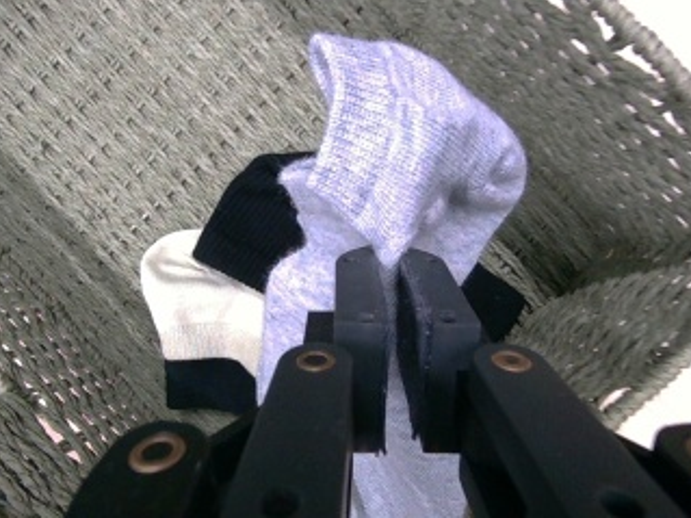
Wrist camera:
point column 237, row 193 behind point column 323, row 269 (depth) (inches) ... 4.0
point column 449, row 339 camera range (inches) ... 3.1
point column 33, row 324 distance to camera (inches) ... 9.6
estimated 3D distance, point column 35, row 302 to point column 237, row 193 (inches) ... 5.1
